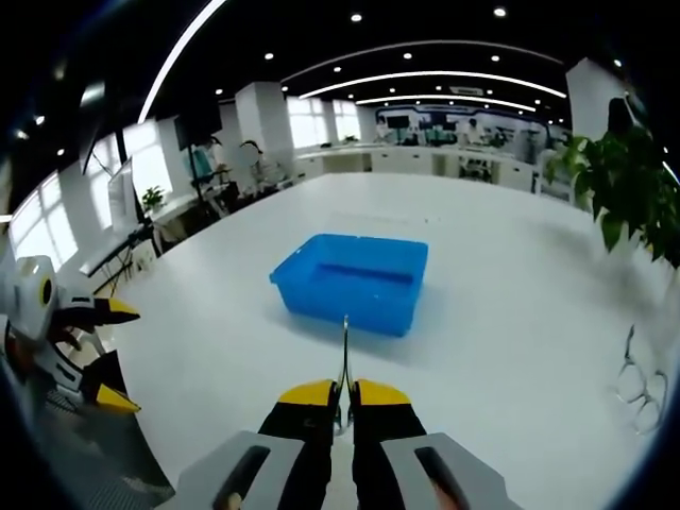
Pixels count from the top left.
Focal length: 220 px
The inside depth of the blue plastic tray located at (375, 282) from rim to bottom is 4.9 centimetres.
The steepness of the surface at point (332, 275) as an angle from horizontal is 5 deg.
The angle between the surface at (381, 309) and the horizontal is 88 deg.
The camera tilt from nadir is 60 deg.
